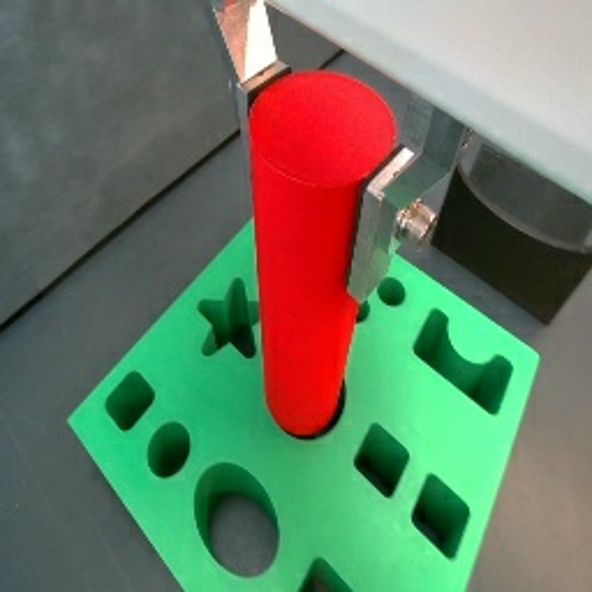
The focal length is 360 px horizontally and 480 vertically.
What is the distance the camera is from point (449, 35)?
0.216 ft

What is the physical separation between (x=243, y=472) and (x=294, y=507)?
0.036 m

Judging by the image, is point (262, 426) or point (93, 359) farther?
point (93, 359)

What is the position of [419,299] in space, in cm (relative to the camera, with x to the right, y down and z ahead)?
(9.9, 0.0, 27.3)

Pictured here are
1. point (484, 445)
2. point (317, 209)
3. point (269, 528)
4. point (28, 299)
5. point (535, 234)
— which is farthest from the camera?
point (28, 299)

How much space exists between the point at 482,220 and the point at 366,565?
0.790ft

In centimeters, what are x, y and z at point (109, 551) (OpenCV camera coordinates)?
(-11.9, 12.6, 23.9)

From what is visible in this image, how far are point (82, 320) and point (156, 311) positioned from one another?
6.6cm

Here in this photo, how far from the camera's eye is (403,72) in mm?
73

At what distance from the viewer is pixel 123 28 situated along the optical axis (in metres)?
0.373

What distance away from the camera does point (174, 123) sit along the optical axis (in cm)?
40.4

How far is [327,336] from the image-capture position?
15.7cm

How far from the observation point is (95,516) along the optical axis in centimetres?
24.9

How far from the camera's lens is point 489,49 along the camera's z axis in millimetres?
63

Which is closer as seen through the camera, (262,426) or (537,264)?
(262,426)

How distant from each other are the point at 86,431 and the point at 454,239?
328mm

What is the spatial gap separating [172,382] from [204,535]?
0.245 ft

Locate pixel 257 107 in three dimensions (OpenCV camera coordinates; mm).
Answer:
(-11, -49, 124)

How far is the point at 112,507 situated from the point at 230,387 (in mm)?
108

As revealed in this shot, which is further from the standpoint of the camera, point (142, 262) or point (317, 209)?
point (142, 262)

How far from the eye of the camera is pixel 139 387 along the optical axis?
0.255 m

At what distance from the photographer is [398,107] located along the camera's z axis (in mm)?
479

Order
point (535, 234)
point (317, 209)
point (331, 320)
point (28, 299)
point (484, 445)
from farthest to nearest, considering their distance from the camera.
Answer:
point (28, 299), point (535, 234), point (484, 445), point (331, 320), point (317, 209)
